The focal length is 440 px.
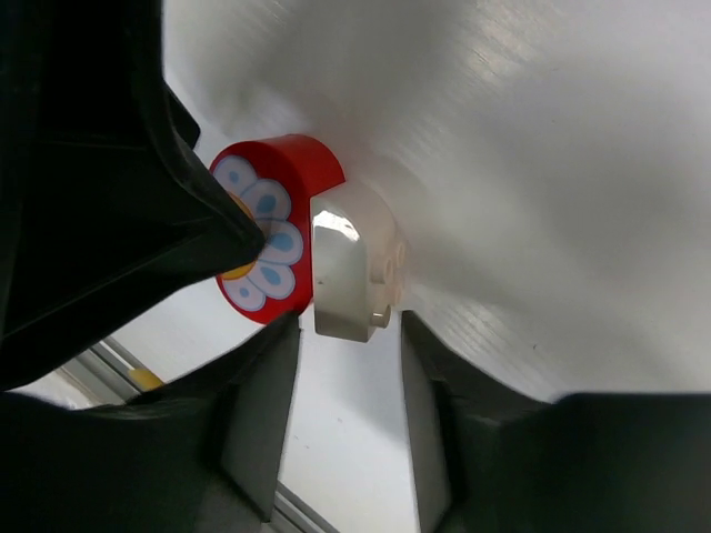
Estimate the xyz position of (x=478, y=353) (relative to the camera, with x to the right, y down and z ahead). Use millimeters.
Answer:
(43, 34, 166)

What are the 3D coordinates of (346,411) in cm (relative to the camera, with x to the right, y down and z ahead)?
(-0.9, 6.7, 19.6)

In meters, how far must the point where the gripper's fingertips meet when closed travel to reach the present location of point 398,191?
0.048

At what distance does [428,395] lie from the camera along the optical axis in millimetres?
79

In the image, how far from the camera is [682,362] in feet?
0.469

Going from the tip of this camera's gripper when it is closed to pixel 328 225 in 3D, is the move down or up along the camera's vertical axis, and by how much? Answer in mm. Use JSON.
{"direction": "up", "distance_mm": 30}

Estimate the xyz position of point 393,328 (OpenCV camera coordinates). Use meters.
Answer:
(0.011, 0.026, 0.174)

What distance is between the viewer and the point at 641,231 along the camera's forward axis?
134 mm

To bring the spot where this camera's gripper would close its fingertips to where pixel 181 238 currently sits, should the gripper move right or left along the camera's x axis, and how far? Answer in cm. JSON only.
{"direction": "left", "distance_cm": 3.8}

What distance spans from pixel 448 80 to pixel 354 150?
39 mm

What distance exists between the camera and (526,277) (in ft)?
0.493

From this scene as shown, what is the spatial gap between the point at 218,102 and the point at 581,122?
0.418ft

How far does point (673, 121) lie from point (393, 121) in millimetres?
82

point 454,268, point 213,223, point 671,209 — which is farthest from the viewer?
point 454,268

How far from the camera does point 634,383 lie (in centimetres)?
15.0

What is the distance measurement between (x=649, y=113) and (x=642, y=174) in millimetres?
17

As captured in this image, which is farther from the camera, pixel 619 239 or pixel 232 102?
pixel 232 102

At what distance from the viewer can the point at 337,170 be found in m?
0.154

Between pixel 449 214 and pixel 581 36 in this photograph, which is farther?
pixel 449 214

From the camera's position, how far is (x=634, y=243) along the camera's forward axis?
13.6 cm

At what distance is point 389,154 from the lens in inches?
5.95

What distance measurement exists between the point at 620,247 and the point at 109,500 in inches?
5.71

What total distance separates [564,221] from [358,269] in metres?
0.069

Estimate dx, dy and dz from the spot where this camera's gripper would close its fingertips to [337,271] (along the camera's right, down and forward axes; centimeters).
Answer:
(-0.3, -1.7, -1.2)

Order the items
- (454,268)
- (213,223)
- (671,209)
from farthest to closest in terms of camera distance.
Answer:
(454,268)
(671,209)
(213,223)

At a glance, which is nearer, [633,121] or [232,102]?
[633,121]

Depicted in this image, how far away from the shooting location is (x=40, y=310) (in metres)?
0.076
